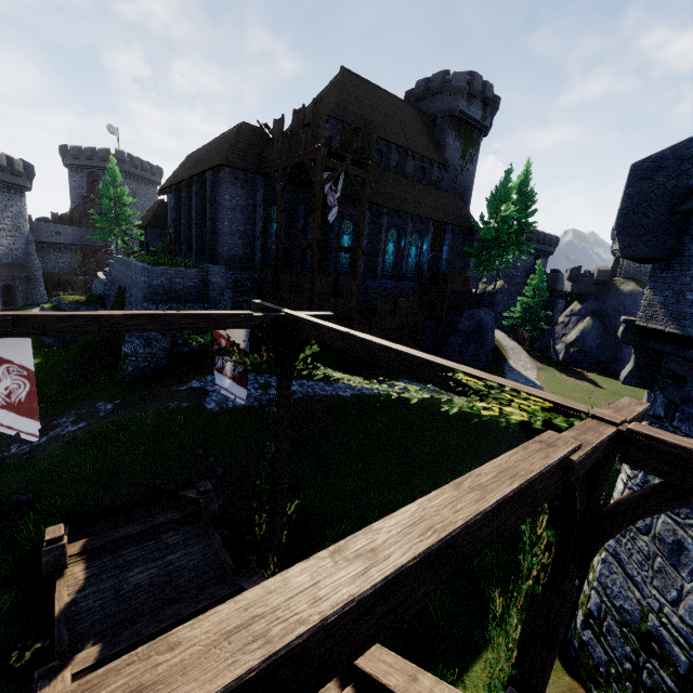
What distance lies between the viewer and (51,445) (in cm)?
1270

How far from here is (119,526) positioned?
8.38 metres

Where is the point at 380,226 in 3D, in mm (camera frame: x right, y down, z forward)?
(2821, -9895, 28656)

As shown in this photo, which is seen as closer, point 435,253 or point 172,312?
point 172,312

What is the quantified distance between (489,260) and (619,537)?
30.6 meters

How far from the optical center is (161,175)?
221 ft

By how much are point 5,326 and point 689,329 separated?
35.3 ft

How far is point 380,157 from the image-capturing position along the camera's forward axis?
31047 millimetres

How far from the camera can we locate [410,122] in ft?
111

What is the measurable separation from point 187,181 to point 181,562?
2537 centimetres

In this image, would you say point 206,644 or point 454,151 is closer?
point 206,644

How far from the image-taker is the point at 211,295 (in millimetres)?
20594

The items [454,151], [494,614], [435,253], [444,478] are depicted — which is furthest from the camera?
[454,151]

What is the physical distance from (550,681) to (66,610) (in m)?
10.5

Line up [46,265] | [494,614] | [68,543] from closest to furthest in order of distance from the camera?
1. [68,543]
2. [494,614]
3. [46,265]

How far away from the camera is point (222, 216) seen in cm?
2144

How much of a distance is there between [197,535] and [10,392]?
4960 millimetres

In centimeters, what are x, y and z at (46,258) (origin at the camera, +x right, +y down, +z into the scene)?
(-4244, -1246, 4894)

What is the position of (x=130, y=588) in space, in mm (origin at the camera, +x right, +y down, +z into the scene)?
(-4247, 4758, 6812)

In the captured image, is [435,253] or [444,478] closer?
[444,478]

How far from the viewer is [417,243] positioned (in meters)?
32.2

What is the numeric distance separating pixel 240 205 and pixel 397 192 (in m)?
14.5

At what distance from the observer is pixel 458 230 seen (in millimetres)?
35375
